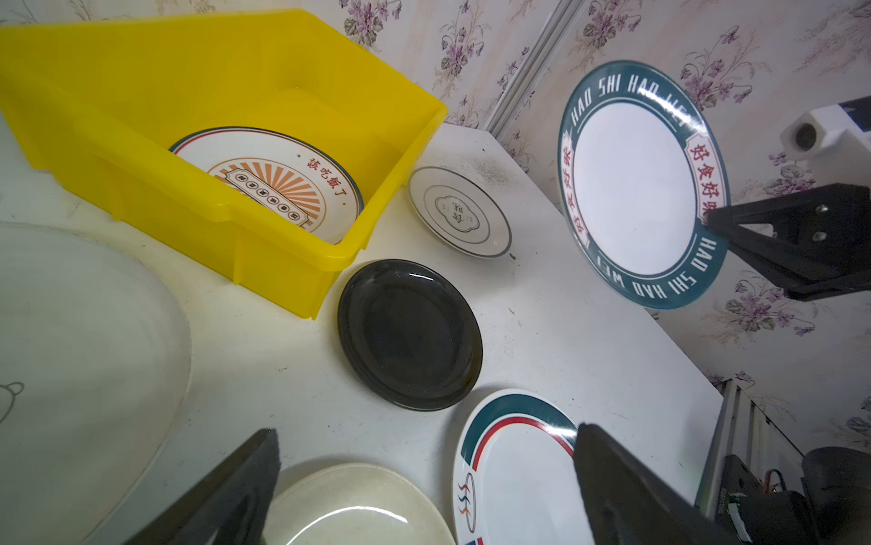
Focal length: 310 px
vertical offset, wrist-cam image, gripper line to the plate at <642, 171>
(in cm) 4.1 centimetres up
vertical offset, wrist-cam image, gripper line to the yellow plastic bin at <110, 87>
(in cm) 9.9 centimetres up
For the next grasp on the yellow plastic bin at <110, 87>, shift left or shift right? left
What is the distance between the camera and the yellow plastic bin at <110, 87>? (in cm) 24.3 centimetres
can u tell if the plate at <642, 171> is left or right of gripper right
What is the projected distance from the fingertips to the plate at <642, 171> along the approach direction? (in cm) 19.9 centimetres
